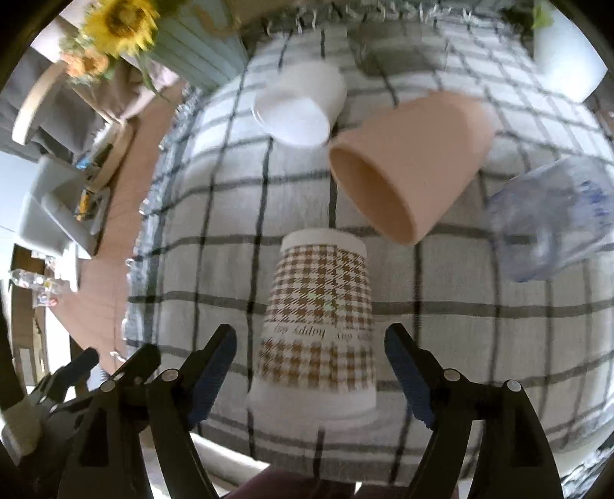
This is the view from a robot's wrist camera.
point (x=148, y=293) or point (x=411, y=271) farther away ... point (x=148, y=293)
point (x=399, y=215) or point (x=214, y=74) farther away ... point (x=214, y=74)
point (x=199, y=78) or point (x=266, y=440) farther away ... point (x=199, y=78)
point (x=274, y=247) distance from viewpoint ... 18.4 centimeters
point (x=148, y=293)–point (x=399, y=215) distance ... 26.2 centimeters
